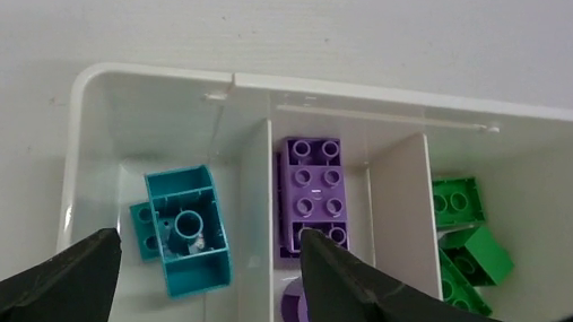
If a person has spotted the green brick at pixel (485, 263), is looking leftward in the picture the right advice for finding the purple lego at pixel (310, 166)?
Yes.
Using column numbers that increase to the right, is the column of the purple lego at pixel (310, 166) the bigger number compared with the green brick at pixel (485, 263)?
No.
